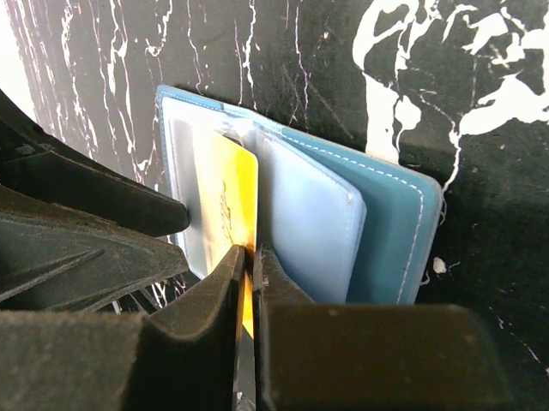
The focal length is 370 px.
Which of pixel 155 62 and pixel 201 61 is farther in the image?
pixel 155 62

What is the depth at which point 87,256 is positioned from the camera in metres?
0.145

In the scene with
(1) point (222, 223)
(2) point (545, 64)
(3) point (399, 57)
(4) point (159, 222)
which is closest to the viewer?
(2) point (545, 64)

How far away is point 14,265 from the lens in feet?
0.461

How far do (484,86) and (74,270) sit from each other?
0.499 ft

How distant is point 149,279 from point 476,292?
0.405 feet

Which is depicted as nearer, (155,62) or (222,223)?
(222,223)

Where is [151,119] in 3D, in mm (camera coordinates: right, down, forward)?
(-75, -52, 225)

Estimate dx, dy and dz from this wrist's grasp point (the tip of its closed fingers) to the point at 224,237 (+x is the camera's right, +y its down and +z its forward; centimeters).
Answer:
(-1.3, -0.5, 1.9)

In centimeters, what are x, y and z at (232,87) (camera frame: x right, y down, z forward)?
(-1.8, -4.9, 15.6)

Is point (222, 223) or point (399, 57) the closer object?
point (399, 57)

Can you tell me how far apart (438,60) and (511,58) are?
0.016 metres

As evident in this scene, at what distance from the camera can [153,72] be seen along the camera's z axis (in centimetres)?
20.7

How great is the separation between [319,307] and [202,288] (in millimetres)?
67

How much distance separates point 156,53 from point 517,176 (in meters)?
0.181

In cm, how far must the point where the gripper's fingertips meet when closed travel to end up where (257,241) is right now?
0.6

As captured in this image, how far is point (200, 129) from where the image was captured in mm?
164

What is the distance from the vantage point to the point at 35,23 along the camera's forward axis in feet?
1.238

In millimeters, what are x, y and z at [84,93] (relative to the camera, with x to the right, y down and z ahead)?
(-163, -96, 316)

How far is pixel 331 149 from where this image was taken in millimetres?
113

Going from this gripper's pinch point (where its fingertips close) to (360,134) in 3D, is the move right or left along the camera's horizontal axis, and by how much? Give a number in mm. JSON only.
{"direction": "right", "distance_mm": 36}

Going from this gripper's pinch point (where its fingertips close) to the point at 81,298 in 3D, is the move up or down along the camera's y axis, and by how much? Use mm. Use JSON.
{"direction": "down", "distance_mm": 20}

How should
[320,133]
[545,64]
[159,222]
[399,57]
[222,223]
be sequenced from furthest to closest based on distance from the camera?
[159,222] > [222,223] > [320,133] > [399,57] > [545,64]

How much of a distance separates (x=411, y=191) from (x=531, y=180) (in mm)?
25

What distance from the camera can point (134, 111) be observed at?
24.4 centimetres

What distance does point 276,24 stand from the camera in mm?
127

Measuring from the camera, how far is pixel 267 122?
0.134m
